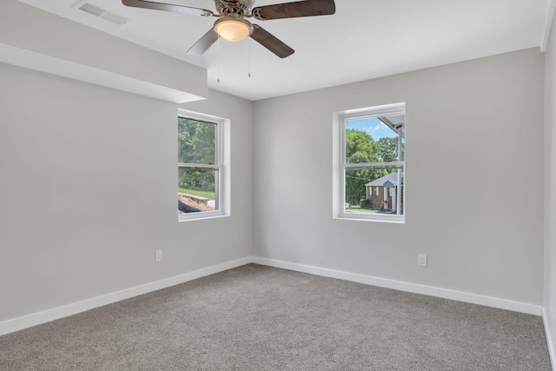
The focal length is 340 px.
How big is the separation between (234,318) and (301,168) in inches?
86.1

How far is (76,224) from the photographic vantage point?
10.0 ft

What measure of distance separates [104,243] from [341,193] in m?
2.74

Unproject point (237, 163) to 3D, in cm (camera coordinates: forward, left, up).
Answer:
(475, 56, 30)

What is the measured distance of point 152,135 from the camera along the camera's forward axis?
3686mm

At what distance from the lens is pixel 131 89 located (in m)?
3.35

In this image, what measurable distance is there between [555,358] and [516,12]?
229cm

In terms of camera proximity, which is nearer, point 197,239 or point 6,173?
point 6,173

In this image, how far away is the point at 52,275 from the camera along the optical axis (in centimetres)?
290

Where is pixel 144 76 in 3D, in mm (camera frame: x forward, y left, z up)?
(3053, 1193, 979)

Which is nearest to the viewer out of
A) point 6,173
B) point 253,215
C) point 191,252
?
point 6,173

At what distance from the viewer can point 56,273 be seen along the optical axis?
292cm

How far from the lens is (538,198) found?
9.71ft

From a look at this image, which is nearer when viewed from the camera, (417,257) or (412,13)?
(412,13)

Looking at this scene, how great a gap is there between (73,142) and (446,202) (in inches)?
141

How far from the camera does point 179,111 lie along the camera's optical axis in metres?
4.05

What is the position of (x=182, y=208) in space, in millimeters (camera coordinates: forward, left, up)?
(4172, 1173, -276)

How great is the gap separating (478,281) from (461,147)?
1291mm

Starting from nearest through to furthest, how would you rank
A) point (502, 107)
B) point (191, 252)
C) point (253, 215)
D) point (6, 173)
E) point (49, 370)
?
point (49, 370), point (6, 173), point (502, 107), point (191, 252), point (253, 215)

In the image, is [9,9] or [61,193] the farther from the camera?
[61,193]

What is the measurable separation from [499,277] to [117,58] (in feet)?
12.8

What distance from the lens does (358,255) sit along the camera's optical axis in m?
4.03

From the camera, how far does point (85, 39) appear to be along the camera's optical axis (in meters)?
2.63
